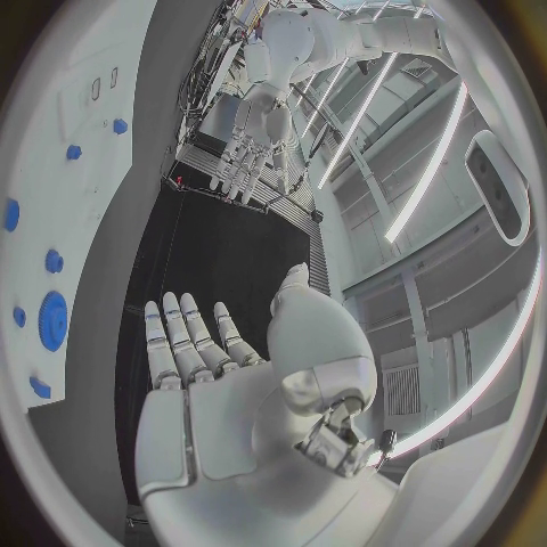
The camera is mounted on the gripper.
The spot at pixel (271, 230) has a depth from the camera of 1.22 m.
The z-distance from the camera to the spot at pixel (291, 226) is 1.36 m.
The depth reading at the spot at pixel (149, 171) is 0.36 m.
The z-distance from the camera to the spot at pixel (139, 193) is 0.33 m.
